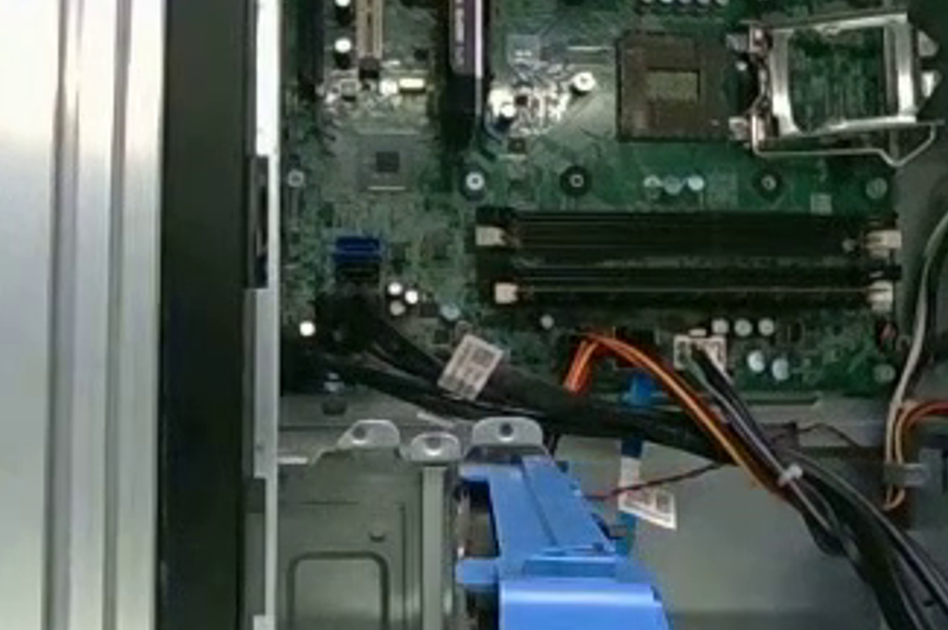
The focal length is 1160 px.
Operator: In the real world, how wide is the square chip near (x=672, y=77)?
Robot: 44 millimeters.
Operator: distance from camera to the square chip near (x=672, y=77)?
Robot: 447 millimeters.
